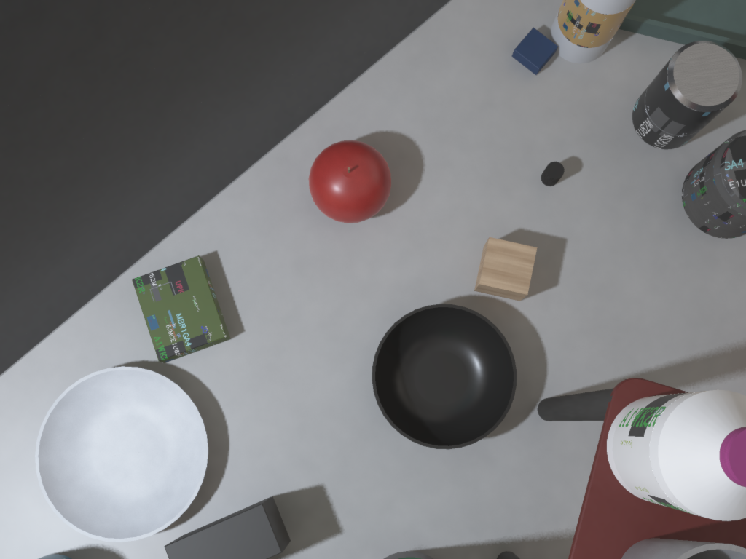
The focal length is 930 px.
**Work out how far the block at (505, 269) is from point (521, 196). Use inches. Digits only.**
3.8

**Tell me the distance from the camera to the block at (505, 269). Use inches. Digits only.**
34.1

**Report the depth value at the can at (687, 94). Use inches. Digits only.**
32.0

